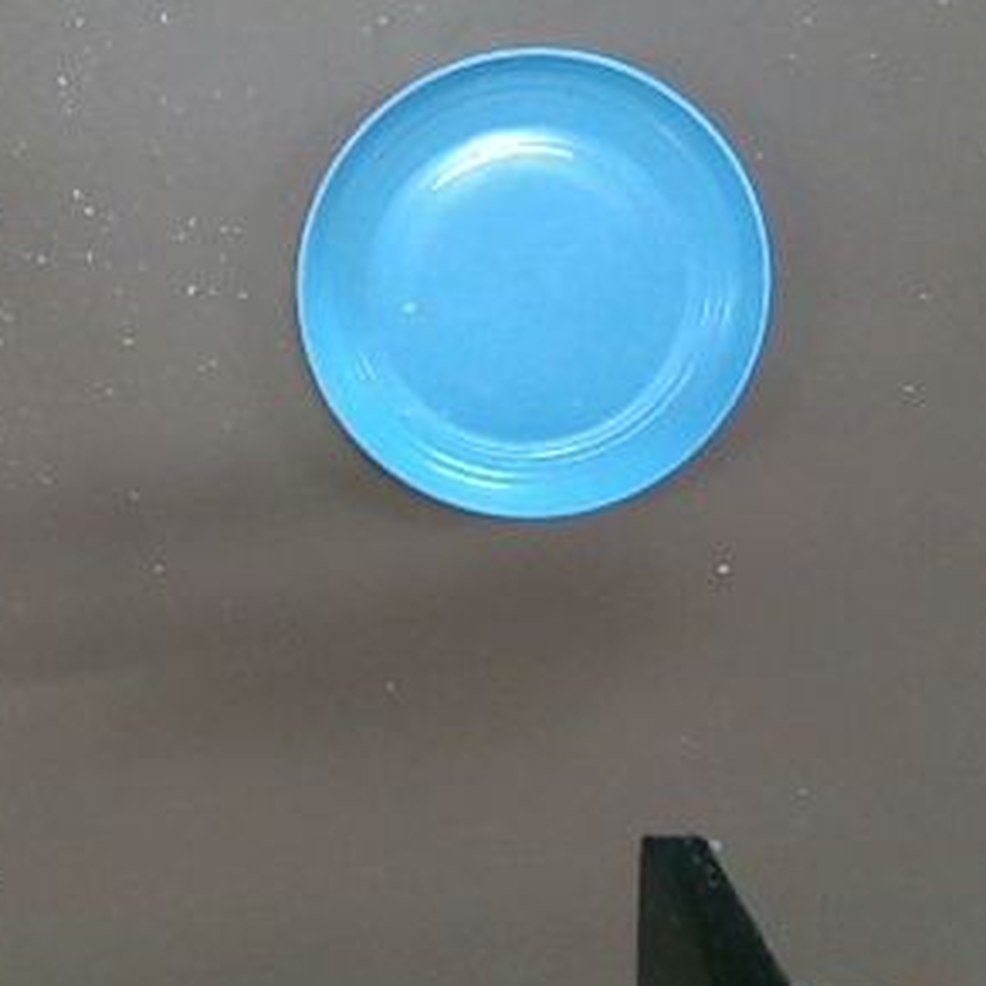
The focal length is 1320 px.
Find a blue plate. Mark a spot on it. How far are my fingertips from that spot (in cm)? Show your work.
Where the fingertips would meet: at (257, 863), depth ≈ 16.4 cm
Blue plate: at (537, 269), depth ≈ 56.4 cm
Forward = object depth - fingertip depth = 56.4 - 16.4 = 40.0 cm
Right of the fingertips ≈ 9.5 cm
Down from the fingertips ≈ -10.4 cm
Total distance = sqrt(forward^2 + right^2 + down^2) = sqrt(40.0^2 + 9.5^2 + (-10.4)^2) = 42.4 cm
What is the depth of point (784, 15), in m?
0.555
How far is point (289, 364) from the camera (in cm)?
58.2
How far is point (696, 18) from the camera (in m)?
0.556
